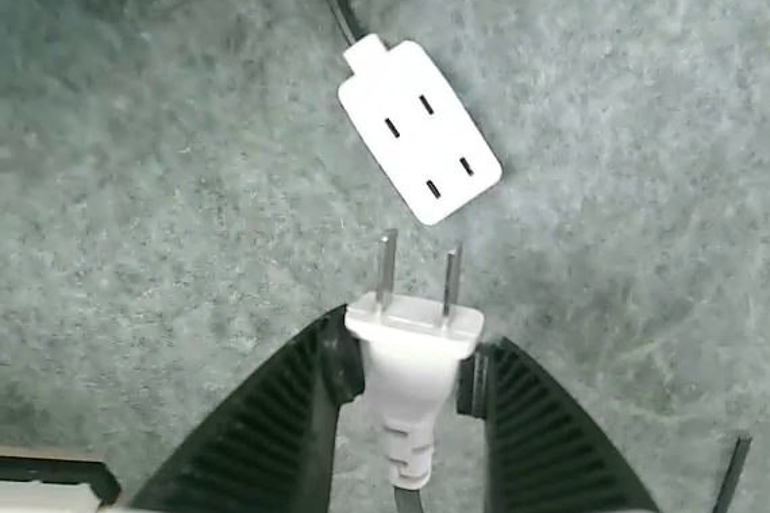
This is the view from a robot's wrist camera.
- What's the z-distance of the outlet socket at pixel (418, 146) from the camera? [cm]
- Somewhere near 17.7 cm.
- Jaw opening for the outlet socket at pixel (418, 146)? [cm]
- Something like 3.0 cm.
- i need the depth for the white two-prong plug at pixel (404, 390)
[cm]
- Maybe 12.4 cm.
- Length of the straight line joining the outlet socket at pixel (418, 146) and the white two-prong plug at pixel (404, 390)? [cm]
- Just about 7.9 cm.
